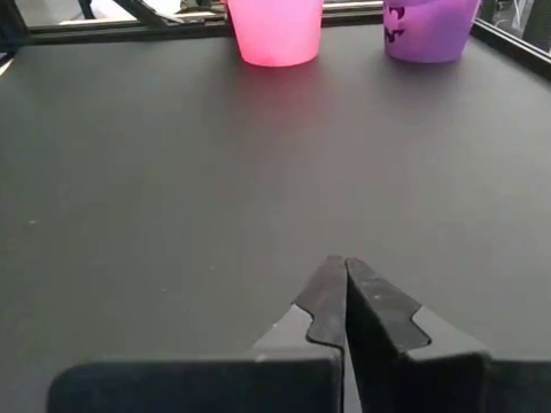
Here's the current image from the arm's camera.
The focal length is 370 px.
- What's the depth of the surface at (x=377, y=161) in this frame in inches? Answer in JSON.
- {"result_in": 12.6}
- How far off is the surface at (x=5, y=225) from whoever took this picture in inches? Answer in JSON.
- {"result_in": 11.6}
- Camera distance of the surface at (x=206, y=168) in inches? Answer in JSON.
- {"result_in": 13.0}
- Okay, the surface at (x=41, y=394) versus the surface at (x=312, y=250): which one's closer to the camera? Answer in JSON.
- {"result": "surface at (x=41, y=394)"}
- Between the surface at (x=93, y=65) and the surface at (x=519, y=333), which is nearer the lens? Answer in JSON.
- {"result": "surface at (x=519, y=333)"}
